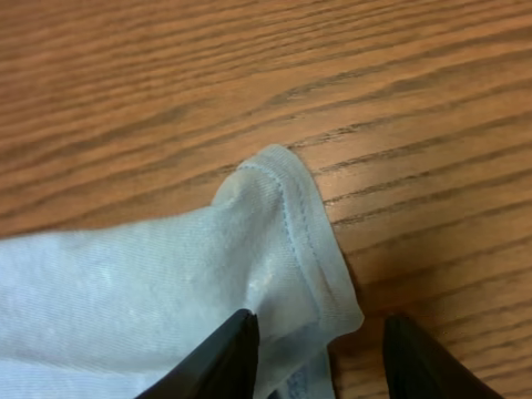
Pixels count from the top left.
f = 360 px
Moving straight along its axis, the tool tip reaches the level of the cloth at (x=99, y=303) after 2.6 cm.
